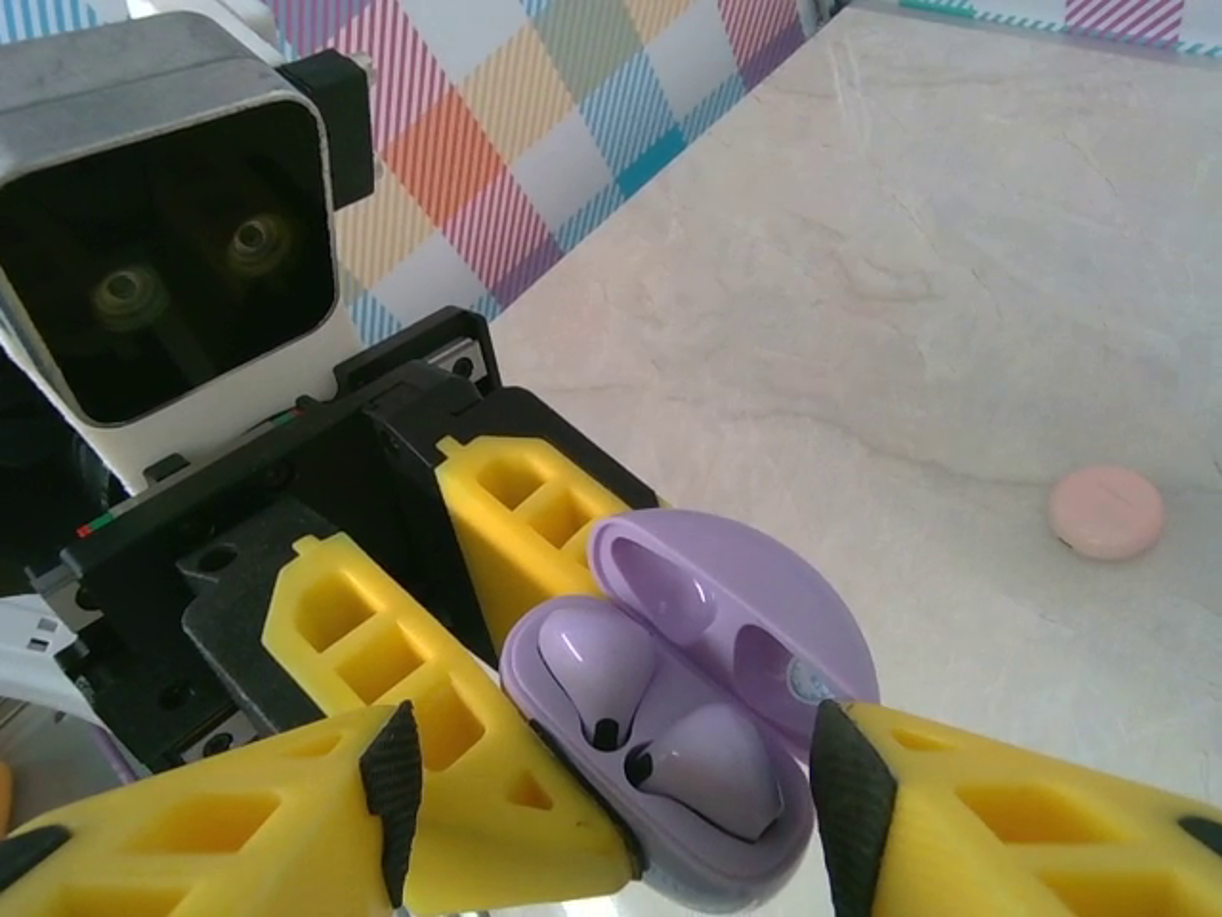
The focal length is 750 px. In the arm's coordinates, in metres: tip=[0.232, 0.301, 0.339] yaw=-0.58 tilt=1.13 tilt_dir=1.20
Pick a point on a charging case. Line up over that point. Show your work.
Charging case: at (673, 812)
Where the gripper would land: (622, 749)
Gap right in the picture ≈ 0.005 m
Gap up in the picture ≈ -0.008 m
Picture right, in the arm's axes = (cos(yaw), sin(yaw)) = (cos(-0.58), sin(-0.58)) = (0.836, -0.548)
Picture up, in the arm's axes = (-sin(yaw), cos(yaw)) = (0.548, 0.836)
Move = gap right × picture right + gap up × picture up = 0.005 × (0.836, -0.548) + (-0.008) × (0.548, 0.836) = (0.000, -0.009) m
Target = tip + move = (0.232, 0.301) + (0.000, -0.009) = (0.232, 0.292) m
Length of the move = √(0.000² + (-0.009)²) = 0.009 m
Lined up already (within 0.02 m)? 0.009 < 0.02, so yes
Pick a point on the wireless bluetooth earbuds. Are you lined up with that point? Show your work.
Wireless bluetooth earbuds: at (596, 684)
Where the gripper would land: (622, 749)
Gap right in the picture ≈ -0.002 m
Gap up in the picture ≈ 0.007 m
Picture right, in the arm's axes = (cos(yaw), sin(yaw)) = (cos(-0.58), sin(-0.58)) = (0.836, -0.548)
Picture up, in the arm's axes = (-sin(yaw), cos(yaw)) = (0.548, 0.836)
Move = gap right × picture right + gap up × picture up = -0.002 × (0.836, -0.548) + 0.007 × (0.548, 0.836) = (0.002, 0.007) m
Target = tip + move = (0.232, 0.301) + (0.002, 0.007) = (0.234, 0.308) m
Length of the move = √(0.002² + 0.007²) = 0.007 m
Lined up (within 0.02 m)? 0.007 < 0.02, so yes
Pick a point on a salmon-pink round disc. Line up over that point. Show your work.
Salmon-pink round disc: at (1106, 514)
Where the gripper would land: (622, 749)
Gap right in the picture ≈ 0.138 m
Gap up in the picture ≈ 0.172 m
Picture right, in the arm's axes = (cos(yaw), sin(yaw)) = (cos(-0.58), sin(-0.58)) = (0.836, -0.548)
Picture up, in the arm's axes = (-sin(yaw), cos(yaw)) = (0.548, 0.836)
Move = gap right × picture right + gap up × picture up = 0.138 × (0.836, -0.548) + 0.172 × (0.548, 0.836) = (0.210, 0.068) m
Target = tip + move = (0.232, 0.301) + (0.210, 0.068) = (0.442, 0.369) m
Length of the move = √(0.210² + 0.068²) = 0.221 m
Lined up already (within 0.02 m)? 0.221 ≥ 0.02, so no
